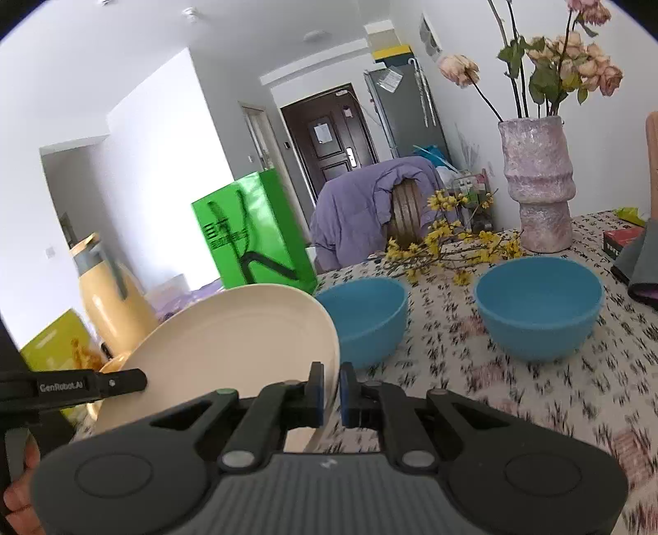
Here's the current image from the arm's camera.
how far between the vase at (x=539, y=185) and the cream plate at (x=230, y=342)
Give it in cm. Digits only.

50.1

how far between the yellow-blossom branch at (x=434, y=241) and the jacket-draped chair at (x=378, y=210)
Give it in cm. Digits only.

68.1

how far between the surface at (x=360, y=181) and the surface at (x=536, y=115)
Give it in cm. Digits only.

78.5

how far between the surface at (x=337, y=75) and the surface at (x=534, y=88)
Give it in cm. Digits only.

457.6

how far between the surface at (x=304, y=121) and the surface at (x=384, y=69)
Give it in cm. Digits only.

222.2

